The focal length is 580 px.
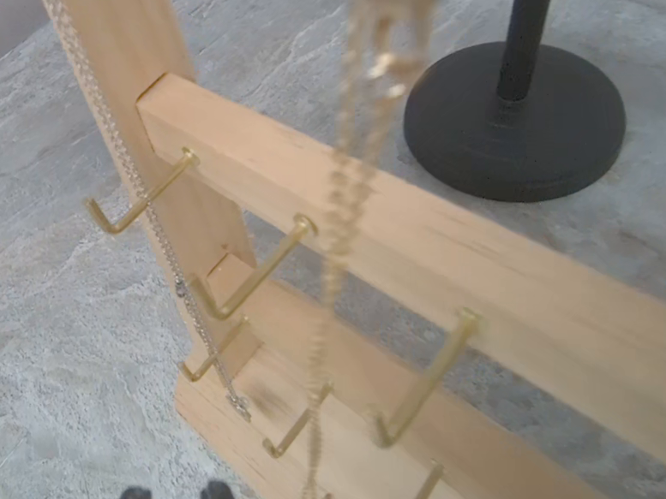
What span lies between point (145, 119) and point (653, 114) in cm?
32.9

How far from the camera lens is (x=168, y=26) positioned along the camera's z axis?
153 millimetres

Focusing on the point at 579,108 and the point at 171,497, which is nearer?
the point at 171,497

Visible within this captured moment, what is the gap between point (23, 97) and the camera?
45.0 cm

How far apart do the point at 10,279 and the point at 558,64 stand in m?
0.37

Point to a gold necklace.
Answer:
(353, 134)

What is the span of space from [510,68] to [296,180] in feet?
0.83

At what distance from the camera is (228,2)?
0.50 m

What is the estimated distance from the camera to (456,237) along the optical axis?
5.06 inches

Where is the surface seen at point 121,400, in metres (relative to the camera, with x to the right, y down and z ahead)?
(-0.116, 0.078, 0.307)

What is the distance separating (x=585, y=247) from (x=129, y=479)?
25.8 centimetres

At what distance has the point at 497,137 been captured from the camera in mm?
370

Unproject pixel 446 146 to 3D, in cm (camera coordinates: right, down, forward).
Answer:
(6.2, -5.8, 37.0)

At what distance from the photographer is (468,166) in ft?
1.19

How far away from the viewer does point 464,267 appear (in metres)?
0.12

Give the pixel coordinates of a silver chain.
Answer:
[64,24]

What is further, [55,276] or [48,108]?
[48,108]

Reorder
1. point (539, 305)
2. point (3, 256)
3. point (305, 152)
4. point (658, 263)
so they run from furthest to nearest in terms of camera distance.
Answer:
point (3, 256), point (658, 263), point (305, 152), point (539, 305)

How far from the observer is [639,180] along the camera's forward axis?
1.202 ft
